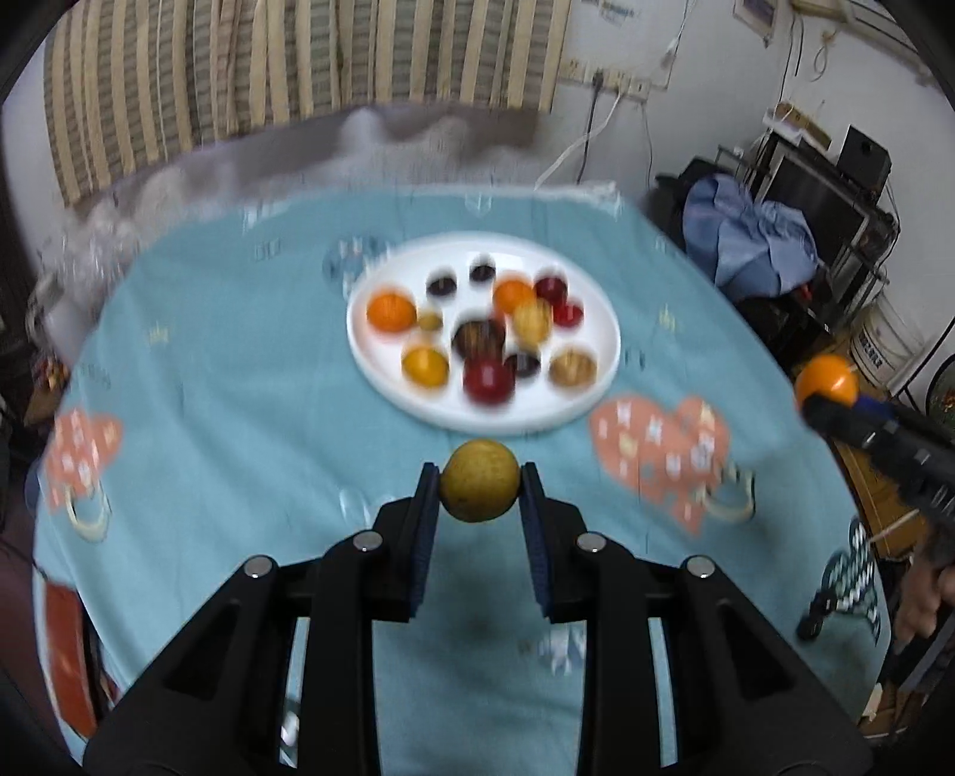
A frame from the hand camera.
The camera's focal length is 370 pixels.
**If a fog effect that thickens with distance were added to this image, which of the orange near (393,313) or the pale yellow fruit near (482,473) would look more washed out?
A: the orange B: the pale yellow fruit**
A: the orange

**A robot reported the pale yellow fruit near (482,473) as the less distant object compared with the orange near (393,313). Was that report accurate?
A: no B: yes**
B: yes

